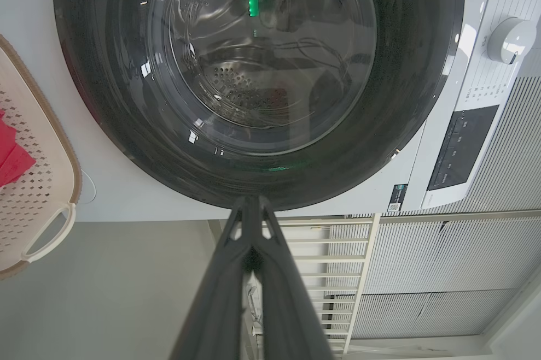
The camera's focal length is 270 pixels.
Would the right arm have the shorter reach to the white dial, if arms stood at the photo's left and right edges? yes
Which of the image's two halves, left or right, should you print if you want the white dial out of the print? left
